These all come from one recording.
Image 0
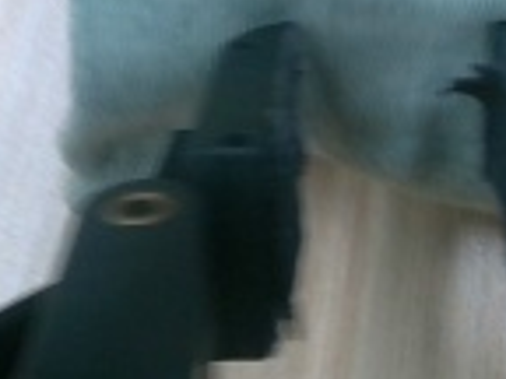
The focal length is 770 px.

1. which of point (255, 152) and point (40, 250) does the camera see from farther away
point (40, 250)
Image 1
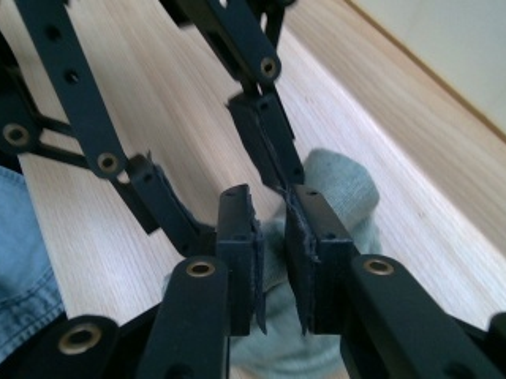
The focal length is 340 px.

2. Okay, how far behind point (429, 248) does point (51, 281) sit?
7.1cm
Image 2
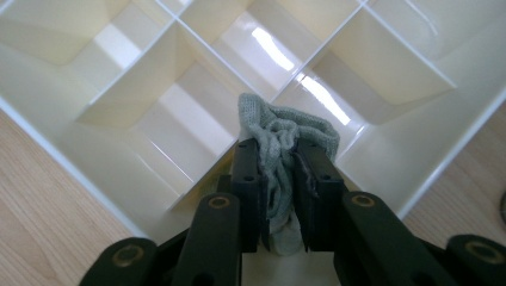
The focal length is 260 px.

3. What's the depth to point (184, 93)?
16.0cm
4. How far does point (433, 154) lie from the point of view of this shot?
9.4cm
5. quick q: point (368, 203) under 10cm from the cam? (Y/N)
Y
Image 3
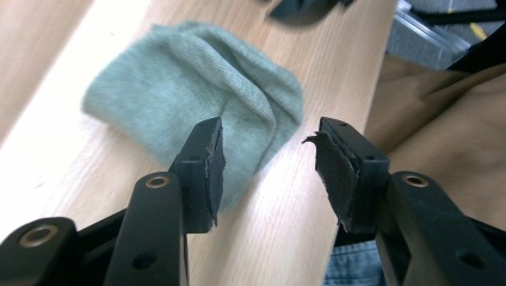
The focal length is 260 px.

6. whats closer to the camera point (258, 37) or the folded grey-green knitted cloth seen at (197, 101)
the folded grey-green knitted cloth seen at (197, 101)
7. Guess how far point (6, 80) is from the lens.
12.3cm
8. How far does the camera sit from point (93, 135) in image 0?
9.3cm
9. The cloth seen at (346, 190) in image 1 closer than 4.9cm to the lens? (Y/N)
N
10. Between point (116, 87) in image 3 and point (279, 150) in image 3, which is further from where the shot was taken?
point (279, 150) in image 3
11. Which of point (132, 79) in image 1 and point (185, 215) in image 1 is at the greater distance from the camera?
point (132, 79) in image 1
